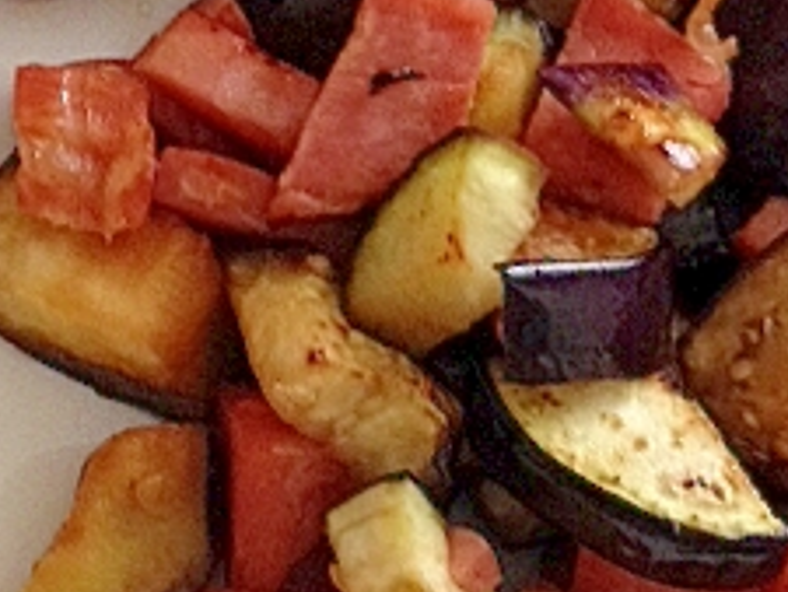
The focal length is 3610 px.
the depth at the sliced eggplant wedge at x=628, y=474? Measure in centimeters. About 36.3 centimeters.
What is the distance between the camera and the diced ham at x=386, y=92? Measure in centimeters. About 36.2 centimeters.
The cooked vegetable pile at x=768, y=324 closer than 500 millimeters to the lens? Yes.
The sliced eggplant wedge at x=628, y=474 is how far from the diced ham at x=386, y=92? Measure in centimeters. About 4.5 centimeters.
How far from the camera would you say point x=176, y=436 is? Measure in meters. About 0.366 meters.
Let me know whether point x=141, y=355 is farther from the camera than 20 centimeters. Yes.
